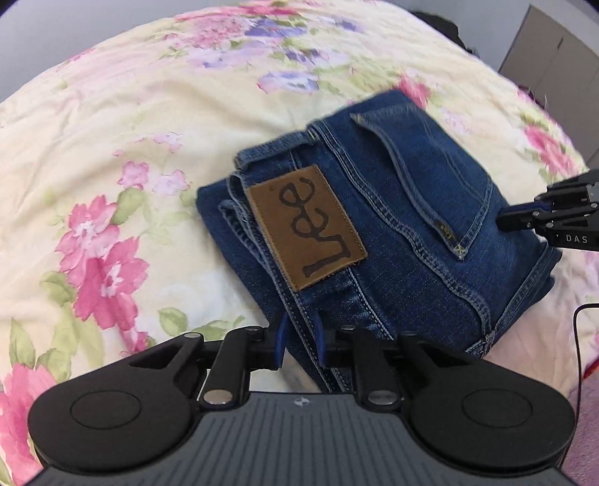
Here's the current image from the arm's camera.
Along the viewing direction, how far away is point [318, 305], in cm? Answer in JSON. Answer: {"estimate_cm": 16.1}
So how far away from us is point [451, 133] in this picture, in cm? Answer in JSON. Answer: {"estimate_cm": 29.5}
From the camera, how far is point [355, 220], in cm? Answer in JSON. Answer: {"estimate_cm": 18.1}
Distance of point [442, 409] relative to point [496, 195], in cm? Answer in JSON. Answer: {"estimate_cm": 26.5}
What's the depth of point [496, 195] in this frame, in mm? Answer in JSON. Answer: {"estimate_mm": 232}
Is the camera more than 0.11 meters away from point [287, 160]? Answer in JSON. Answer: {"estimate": true}
